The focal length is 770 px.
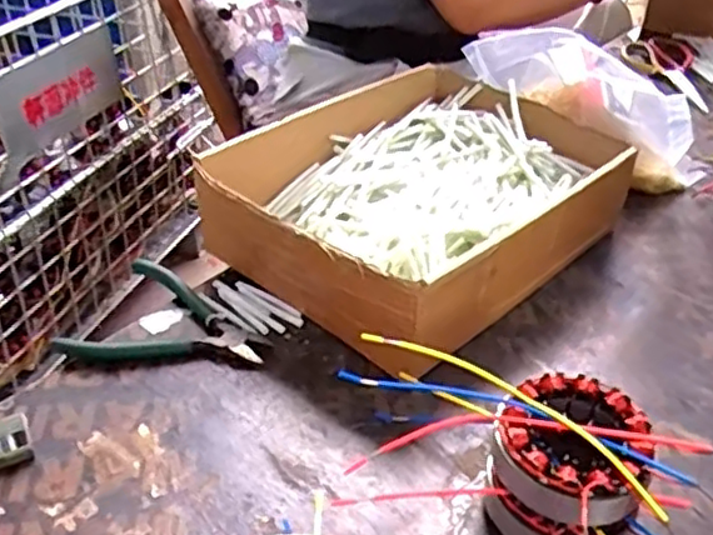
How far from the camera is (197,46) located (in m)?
1.217

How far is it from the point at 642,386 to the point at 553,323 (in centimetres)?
8.6

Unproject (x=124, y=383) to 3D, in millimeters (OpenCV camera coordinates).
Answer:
(-162, 81, 545)

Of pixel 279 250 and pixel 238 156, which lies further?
pixel 238 156

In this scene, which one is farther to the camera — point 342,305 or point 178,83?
point 178,83

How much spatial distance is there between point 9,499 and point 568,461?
32.1 centimetres

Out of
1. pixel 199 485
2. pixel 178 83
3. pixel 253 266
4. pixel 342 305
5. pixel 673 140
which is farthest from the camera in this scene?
pixel 178 83

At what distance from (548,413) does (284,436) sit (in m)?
0.175

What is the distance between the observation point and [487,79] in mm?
765

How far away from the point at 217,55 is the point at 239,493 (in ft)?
2.899

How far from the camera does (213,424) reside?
0.519 metres

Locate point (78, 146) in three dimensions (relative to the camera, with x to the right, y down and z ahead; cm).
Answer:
(-41.6, -18.1, 116.3)

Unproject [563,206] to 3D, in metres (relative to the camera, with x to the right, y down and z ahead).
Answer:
(0.161, -0.047, 0.591)

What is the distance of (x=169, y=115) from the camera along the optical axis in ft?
4.503

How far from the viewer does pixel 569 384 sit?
45.0 cm

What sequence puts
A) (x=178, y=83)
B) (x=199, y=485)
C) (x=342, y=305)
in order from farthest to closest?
(x=178, y=83) > (x=342, y=305) > (x=199, y=485)

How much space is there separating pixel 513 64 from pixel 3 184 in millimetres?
690

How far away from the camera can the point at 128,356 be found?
21.90 inches

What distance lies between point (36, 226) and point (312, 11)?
1.608 feet

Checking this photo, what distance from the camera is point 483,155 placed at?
713mm

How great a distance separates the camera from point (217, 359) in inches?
21.89

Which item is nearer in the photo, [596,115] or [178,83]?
[596,115]

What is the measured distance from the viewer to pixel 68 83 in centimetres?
109.7
